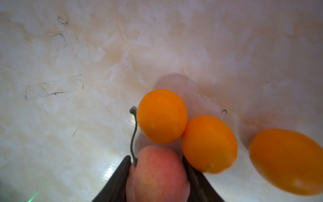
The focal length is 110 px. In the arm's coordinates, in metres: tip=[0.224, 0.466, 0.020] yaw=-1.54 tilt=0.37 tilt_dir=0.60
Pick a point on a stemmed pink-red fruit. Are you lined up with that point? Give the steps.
Stemmed pink-red fruit: at (157, 176)
Going straight down, the gripper lands at: (156, 161)
Offset right in the image ≈ 0.006 m
Offset up in the image ≈ 0.010 m (measured in the arm's xy plane; from this camera angle, the point appears below the landing spot)
Image right, in the arm's axes = (cos(yaw), sin(yaw)) = (cos(-1.54), sin(-1.54)) = (0.031, -1.000)
Image up, in the arm's axes = (-sin(yaw), cos(yaw)) = (1.000, 0.031)
Move = offset right × image right + offset up × image up = 0.006 × (0.031, -1.000) + 0.010 × (1.000, 0.031) = (0.010, -0.006) m
New position = tip + move = (0.224, 0.466) + (0.010, -0.006) = (0.234, 0.460) m
Length of the move = √(0.010² + (-0.006)²) = 0.012 m
Lined up (within 0.02 m)? 0.012 < 0.02, so yes
